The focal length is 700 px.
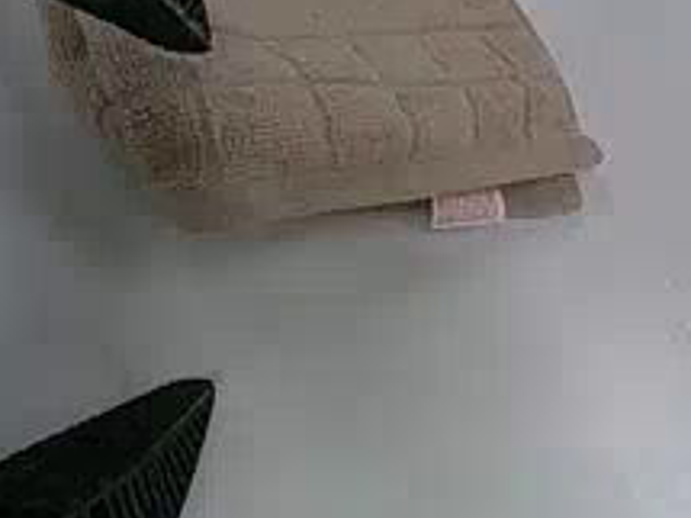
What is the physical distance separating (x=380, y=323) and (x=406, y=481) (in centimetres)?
5.0

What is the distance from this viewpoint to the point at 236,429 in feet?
0.69

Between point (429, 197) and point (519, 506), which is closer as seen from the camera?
point (519, 506)

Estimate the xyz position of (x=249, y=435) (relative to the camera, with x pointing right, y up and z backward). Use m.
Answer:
(-0.026, -0.050, -0.211)

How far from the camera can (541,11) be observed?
321 millimetres

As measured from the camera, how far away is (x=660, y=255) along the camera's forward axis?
10.67 inches

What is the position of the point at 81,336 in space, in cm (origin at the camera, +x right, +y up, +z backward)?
(-7.3, -2.1, -21.7)

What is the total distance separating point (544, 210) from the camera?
0.27 meters

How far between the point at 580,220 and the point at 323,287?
0.11 meters

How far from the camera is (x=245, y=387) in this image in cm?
21.7

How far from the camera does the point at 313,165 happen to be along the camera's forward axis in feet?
0.76

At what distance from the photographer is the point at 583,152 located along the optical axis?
0.876 ft

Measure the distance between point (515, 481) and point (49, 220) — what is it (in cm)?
16.4

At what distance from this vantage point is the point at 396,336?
23.3 centimetres

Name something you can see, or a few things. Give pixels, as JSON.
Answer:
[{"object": "towel", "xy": [339, 104]}]

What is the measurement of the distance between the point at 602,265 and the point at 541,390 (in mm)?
61
